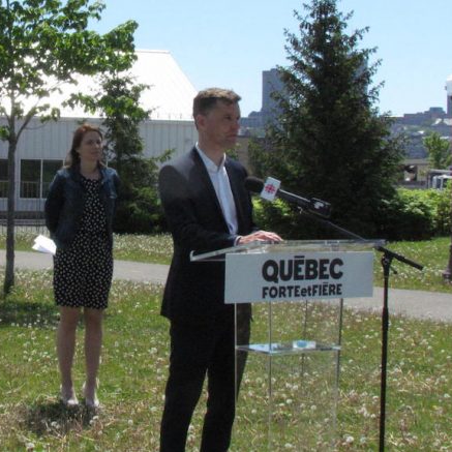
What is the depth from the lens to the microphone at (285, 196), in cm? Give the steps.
Edge pixels: (245, 181), (330, 207)
Real size across the line of sight ≈ 39.5 cm
Size in the image = √((330 - 245)² + (207 - 181)²) = 89 px
Focal length ≈ 980 px
Depth = focal length · real size / size in the image = 980 · 39.5 / 89 = 434.9 cm
